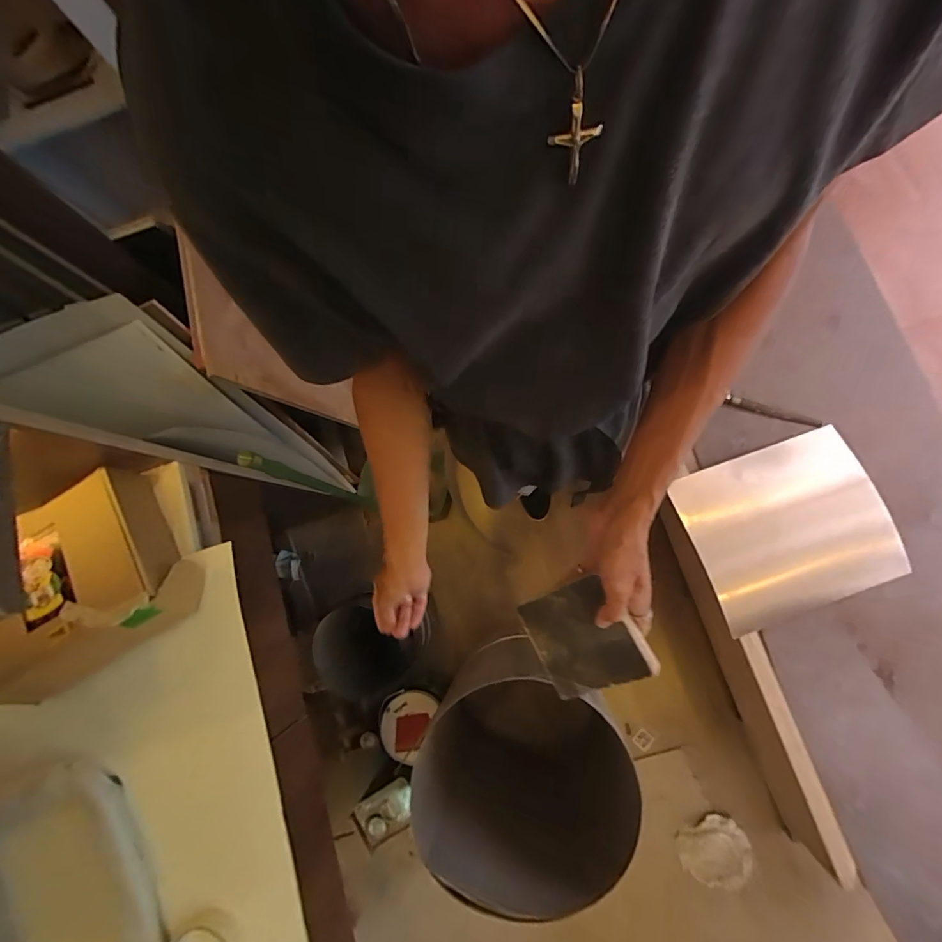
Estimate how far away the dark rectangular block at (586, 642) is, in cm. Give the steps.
Edge pixels: (571, 580), (623, 684)
Actual size: about 12.4 cm
Apparent size = sqrt((623 - 571)^2 + (684 - 580)^2) = 116 px
Focal length: about 430 px
Depth = focal length * actual size / apparent size = 430 * 12.4 / 116 = 46.0 cm
